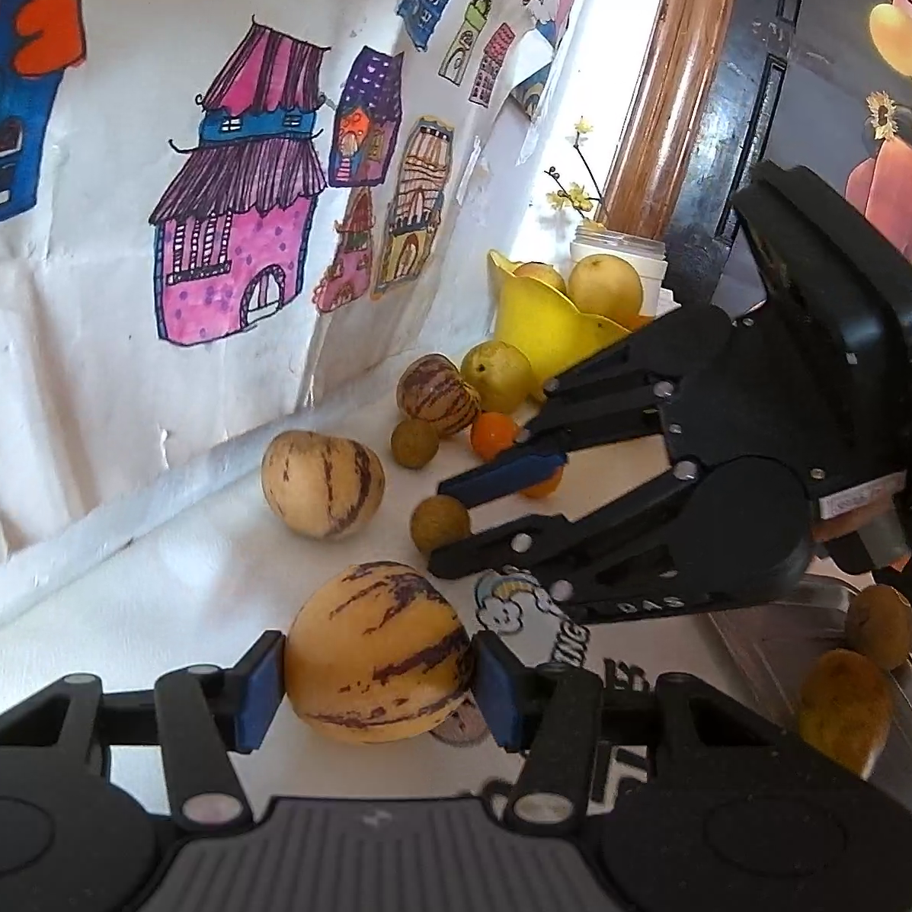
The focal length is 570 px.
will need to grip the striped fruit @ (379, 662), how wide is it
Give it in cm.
Around 4.7 cm, I'd say.
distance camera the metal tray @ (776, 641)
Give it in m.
I'd say 0.261 m.
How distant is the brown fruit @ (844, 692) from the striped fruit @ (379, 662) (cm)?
Straight line: 20.8 cm.
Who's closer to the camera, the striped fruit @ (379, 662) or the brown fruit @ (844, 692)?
The striped fruit.
